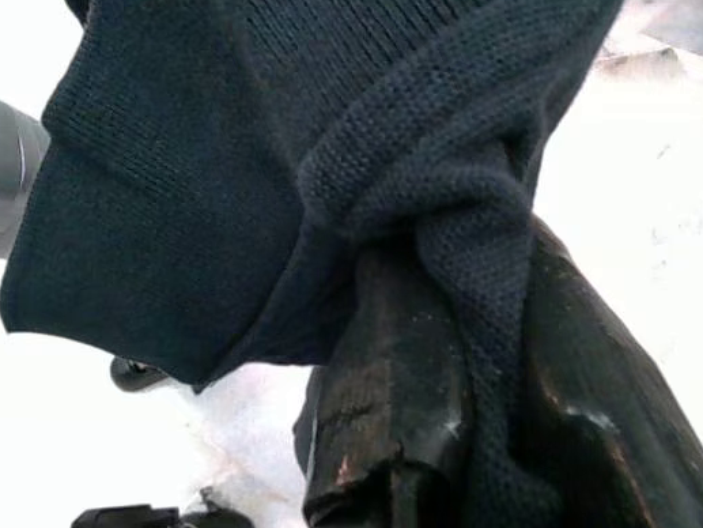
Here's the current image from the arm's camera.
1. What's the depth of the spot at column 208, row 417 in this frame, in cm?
76.3
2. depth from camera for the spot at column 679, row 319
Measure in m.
0.850
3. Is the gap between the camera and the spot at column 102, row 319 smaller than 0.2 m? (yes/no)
Yes.
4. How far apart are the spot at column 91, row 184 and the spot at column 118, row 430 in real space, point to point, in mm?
736
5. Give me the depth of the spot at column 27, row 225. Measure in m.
0.113
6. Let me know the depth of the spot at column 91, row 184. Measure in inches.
4.2
